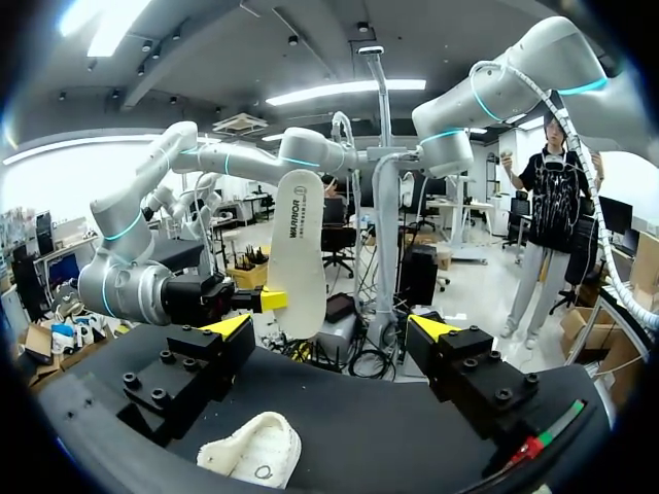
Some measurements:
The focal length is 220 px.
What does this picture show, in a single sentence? It shows a robot arm holding up a pale insole above a dark work surface in a cluttered lab, with a person standing in the background.
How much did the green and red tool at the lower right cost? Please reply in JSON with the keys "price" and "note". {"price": null, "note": "The photo doesn't show what it cost, so I can't tell."}
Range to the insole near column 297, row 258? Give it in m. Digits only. 0.30
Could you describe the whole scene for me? This is a wide, fisheye view of a busy robotics lab or workshop, with white robot arms trimmed in glowing blue rings reaching over a dark work surface. One arm's gripper holds up a pale insole marked "WARRIOR", while an off-white, curved piece and a green and red tool lie on the surface below. In the background, a person in a black patterned top and light trousers stands on the right, among desks, chairs, boxes and cables.
